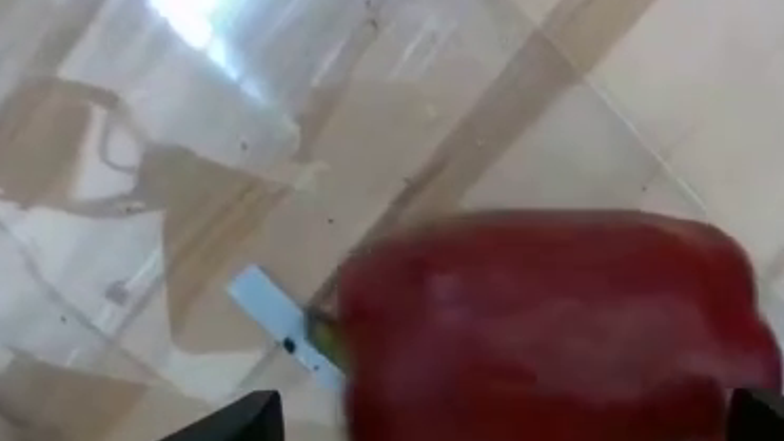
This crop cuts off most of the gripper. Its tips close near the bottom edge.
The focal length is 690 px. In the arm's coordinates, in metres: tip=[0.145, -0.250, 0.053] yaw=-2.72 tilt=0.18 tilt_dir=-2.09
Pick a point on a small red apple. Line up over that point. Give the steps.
Small red apple: at (544, 372)
Going straight down, the gripper lands at: (503, 415)
Error right in the image ≈ 0.007 m
Error up in the image ≈ 0.007 m
Image right, in the arm's axes = (cos(yaw), sin(yaw)) = (cos(-2.72), sin(-2.72)) = (-0.912, -0.409)
Image up, in the arm's axes = (-sin(yaw), cos(yaw)) = (0.409, -0.912)
Move = error right · image right + error up · image up = 0.007 · (-0.912, -0.409) + 0.007 · (0.409, -0.912) = (-0.004, -0.009) m
Target = tip + move = (0.145, -0.250) + (-0.004, -0.009) = (0.141, -0.259) m
Distance to move = √((-0.004)² + (-0.009)²) = 0.010 m
Lined up to begin with (within 0.02 m)? 0.010 < 0.02, so yes
